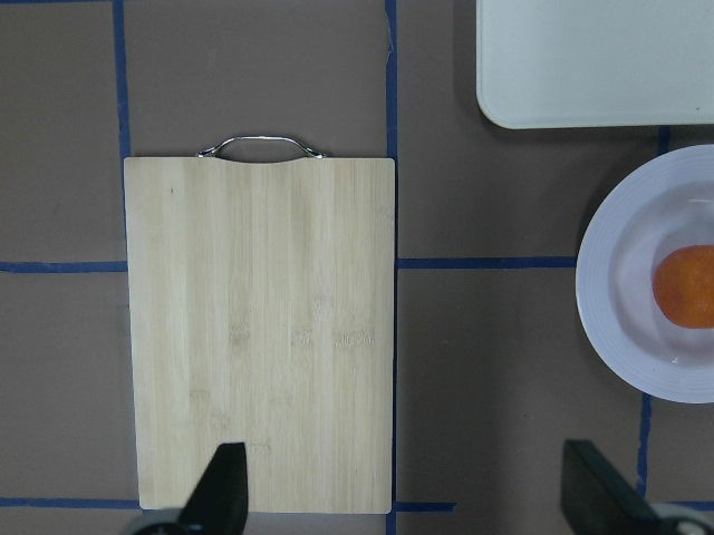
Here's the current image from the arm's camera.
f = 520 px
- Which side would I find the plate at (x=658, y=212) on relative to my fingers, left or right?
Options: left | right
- right
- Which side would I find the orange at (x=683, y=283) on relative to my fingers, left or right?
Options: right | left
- right
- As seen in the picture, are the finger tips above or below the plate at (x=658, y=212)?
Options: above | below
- below
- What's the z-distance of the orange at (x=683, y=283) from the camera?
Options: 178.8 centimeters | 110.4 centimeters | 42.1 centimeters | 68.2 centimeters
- 42.1 centimeters
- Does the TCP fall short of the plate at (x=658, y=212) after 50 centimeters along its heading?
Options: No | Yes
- No
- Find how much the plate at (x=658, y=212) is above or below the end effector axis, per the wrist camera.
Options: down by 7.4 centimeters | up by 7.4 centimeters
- up by 7.4 centimeters
